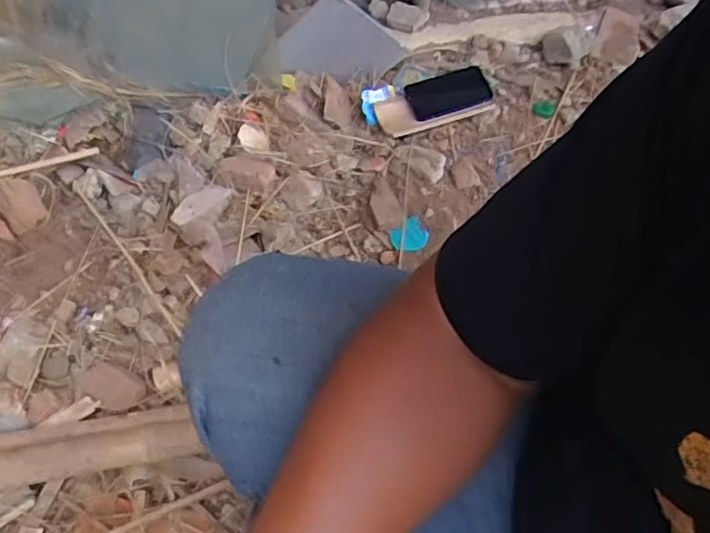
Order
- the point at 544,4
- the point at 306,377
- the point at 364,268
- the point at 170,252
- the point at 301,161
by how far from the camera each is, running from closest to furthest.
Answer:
the point at 306,377, the point at 364,268, the point at 170,252, the point at 301,161, the point at 544,4

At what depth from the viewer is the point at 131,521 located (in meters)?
0.705

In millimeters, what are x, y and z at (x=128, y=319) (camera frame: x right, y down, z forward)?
(-300, 70, 831)

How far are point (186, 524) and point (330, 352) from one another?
0.430m

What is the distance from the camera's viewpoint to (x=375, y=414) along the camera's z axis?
1.133 feet

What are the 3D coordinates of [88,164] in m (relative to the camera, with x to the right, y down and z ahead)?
(-0.423, -0.163, 1.001)

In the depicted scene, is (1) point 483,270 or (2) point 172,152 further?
(2) point 172,152

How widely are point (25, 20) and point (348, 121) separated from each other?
21.06 inches

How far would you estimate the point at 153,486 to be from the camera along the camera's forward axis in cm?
75.1

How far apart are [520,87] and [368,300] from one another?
78.7cm

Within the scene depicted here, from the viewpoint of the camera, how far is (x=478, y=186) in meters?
1.004

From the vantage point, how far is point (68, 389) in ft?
2.562

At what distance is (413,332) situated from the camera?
1.164 feet

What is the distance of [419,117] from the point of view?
1051 millimetres

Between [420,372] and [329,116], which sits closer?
[420,372]

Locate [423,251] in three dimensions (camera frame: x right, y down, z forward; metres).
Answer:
(0.102, -0.022, 0.940)

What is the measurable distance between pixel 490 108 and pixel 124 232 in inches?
24.67

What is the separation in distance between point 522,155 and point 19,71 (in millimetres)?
839

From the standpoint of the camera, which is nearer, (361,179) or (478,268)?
(478,268)

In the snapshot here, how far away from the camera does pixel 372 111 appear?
1068 mm

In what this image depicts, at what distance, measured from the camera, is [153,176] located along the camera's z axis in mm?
985

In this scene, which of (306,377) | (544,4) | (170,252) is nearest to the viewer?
(306,377)

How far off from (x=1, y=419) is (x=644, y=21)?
118.0 centimetres
